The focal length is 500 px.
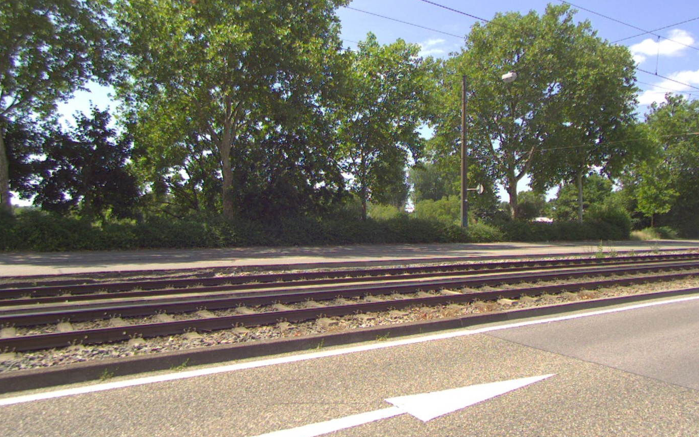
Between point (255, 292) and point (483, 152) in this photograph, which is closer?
point (255, 292)

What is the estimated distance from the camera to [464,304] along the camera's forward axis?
28.4 feet

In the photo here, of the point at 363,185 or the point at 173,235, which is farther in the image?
the point at 363,185

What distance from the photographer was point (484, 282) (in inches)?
457

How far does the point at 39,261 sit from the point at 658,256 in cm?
2173

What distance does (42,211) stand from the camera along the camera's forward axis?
68.1 feet

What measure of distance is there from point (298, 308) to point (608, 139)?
4183 centimetres

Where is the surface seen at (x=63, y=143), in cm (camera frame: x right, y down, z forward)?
(-1272, -319, 2137)

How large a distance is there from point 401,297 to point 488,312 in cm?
145

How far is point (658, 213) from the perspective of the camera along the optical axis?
58368mm

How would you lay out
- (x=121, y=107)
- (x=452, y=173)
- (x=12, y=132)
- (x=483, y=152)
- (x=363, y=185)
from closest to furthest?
1. (x=12, y=132)
2. (x=121, y=107)
3. (x=363, y=185)
4. (x=483, y=152)
5. (x=452, y=173)

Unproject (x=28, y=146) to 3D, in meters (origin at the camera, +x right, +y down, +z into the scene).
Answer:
(-14.47, -3.11, 21.47)

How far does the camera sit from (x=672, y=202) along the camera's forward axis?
56696 mm

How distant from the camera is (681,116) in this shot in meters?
57.6

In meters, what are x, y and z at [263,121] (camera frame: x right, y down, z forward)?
(-6.86, -7.34, 39.01)

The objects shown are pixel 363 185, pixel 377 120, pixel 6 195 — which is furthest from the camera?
pixel 363 185

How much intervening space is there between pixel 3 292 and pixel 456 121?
115 ft

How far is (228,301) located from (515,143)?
35.1m

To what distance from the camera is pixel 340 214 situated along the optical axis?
30.8m

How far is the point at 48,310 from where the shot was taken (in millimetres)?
6645

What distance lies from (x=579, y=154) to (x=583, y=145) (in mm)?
7454

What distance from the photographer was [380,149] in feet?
101

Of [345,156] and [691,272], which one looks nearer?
[691,272]
